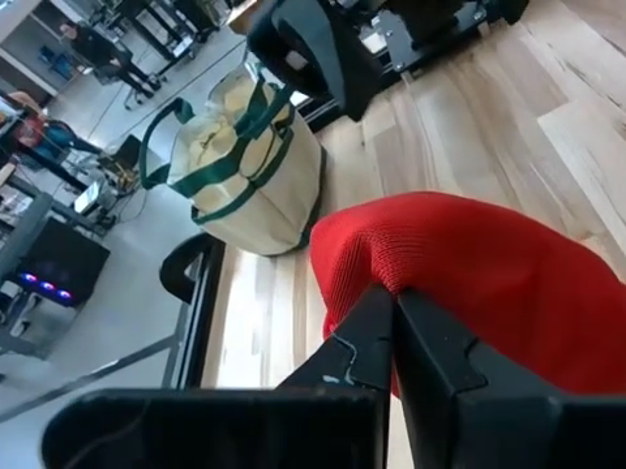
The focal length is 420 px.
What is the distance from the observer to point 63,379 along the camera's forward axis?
272.0cm

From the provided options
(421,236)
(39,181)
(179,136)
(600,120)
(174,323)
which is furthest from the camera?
(39,181)

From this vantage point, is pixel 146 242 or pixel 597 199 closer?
pixel 597 199

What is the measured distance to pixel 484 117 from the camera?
42.0 centimetres

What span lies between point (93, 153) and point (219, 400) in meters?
5.224

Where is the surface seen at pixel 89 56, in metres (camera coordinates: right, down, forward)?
(-2.831, -2.268, 5.645)

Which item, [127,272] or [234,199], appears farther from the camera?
[127,272]

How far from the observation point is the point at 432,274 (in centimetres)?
9.9

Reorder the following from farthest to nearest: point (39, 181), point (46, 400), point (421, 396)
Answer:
point (39, 181)
point (46, 400)
point (421, 396)

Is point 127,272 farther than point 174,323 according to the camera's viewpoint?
Yes

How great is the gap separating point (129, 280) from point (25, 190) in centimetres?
146.9

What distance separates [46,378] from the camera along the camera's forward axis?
2888 mm

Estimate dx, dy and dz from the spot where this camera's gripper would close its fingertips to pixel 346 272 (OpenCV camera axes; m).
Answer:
(-0.012, -0.010, 0.002)

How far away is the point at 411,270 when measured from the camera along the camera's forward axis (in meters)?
0.097

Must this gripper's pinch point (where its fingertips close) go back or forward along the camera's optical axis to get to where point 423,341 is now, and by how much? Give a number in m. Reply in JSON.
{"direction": "back", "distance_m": 0.035}

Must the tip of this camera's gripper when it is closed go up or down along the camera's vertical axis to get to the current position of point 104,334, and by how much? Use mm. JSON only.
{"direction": "down", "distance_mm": 603}

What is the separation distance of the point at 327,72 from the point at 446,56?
40.8 centimetres

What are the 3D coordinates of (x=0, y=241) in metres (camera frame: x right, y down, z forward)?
(-2.481, 0.059, 3.590)

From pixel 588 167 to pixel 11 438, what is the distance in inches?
132.63

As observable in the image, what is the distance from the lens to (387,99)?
555mm

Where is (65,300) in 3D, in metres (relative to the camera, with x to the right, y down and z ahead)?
(-1.779, 0.478, 3.213)

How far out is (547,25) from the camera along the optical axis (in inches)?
17.33

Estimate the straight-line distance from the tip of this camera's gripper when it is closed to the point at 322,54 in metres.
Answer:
0.137

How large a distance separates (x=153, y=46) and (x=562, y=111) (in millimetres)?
6384

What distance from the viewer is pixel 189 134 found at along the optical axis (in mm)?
538

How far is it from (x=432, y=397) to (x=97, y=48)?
662.1 centimetres

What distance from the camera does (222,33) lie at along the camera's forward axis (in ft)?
17.560
